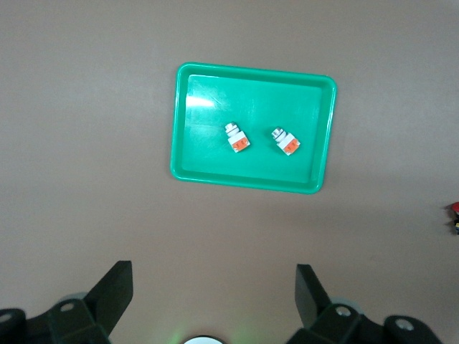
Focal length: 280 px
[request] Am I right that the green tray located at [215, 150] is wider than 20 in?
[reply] No
